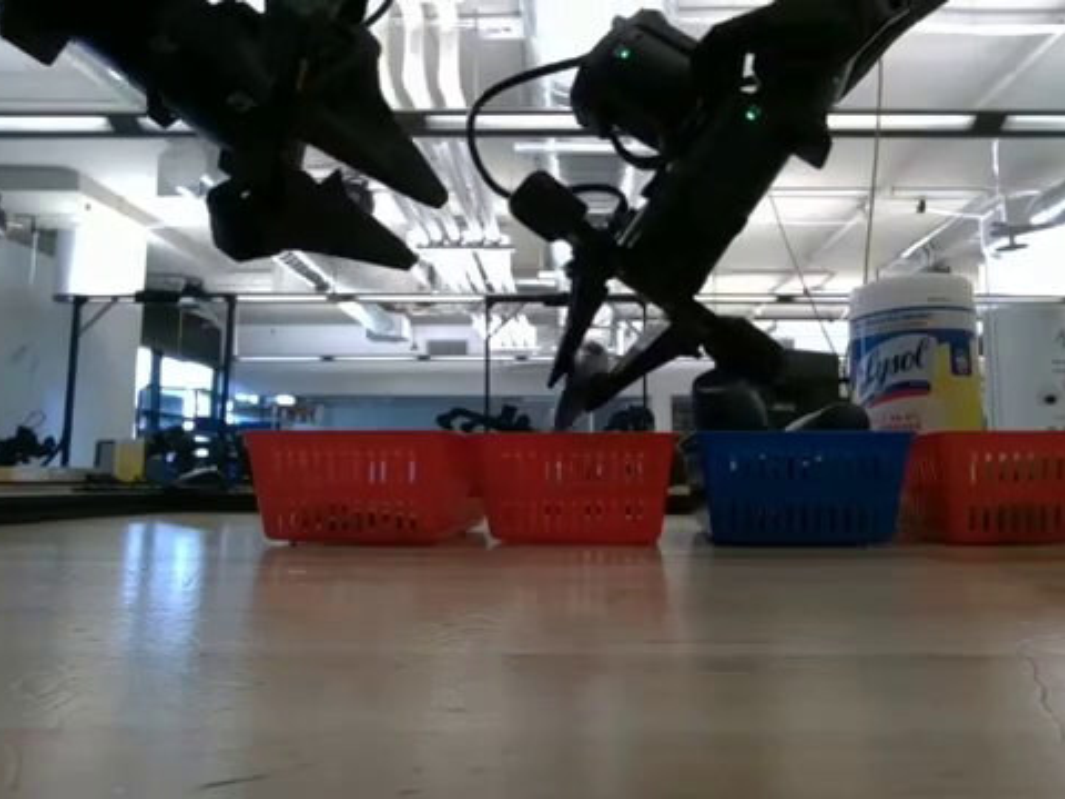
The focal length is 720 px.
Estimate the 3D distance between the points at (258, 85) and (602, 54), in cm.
19.6
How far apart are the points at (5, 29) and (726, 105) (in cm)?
36.4
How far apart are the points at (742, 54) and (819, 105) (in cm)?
6.6
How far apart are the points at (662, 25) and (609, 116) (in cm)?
6.4
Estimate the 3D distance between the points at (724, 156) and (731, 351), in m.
0.111
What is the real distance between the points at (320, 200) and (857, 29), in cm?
31.6
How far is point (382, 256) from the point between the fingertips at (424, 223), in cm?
3.5
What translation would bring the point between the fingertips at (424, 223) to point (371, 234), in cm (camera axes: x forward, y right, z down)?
1.8, -3.3, 0.2
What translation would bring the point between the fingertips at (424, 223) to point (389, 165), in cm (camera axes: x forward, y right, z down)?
-3.8, -0.9, -1.8
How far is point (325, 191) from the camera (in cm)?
40.9
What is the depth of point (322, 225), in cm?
39.7
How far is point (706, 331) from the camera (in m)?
0.446
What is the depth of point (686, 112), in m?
0.430
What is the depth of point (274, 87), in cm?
35.0
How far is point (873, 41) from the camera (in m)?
0.412
